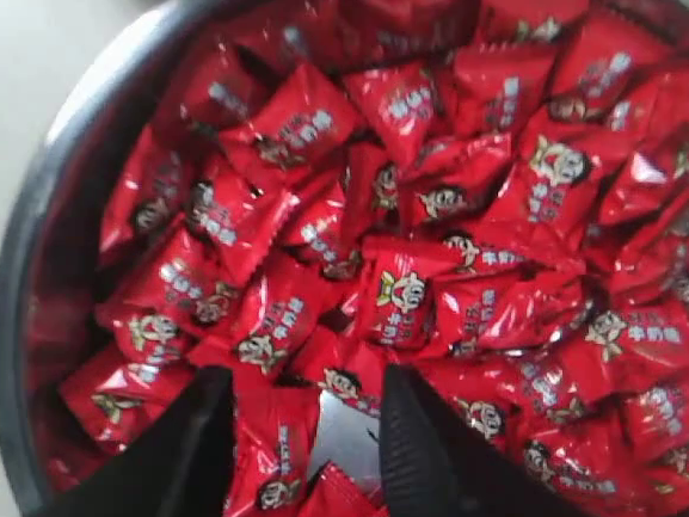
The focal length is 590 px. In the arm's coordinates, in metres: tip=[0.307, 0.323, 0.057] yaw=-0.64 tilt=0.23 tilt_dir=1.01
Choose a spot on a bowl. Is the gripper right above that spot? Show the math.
Bowl: at (344, 439)
Spot straight below the gripper: (310, 333)
Gap right in the image ≈ 0.012 m
Gap up in the image ≈ -0.037 m
Image right, in the arm's axes = (cos(yaw), sin(yaw)) = (cos(-0.64), sin(-0.64)) = (0.802, -0.597)
Image up, in the arm's axes = (-sin(yaw), cos(yaw)) = (0.597, 0.802)
Move = gap right * image right + gap up * image up = 0.012 * (0.802, -0.597) + (-0.037) * (0.597, 0.802) = (-0.012, -0.037) m
Target = tip + move = (0.307, 0.323) + (-0.012, -0.037) = (0.295, 0.286) m
Length of the move = sqrt((-0.012)^2 + (-0.037)^2) = 0.039 m
Lined up (within 0.02 m)? 0.039 >= 0.02, so no
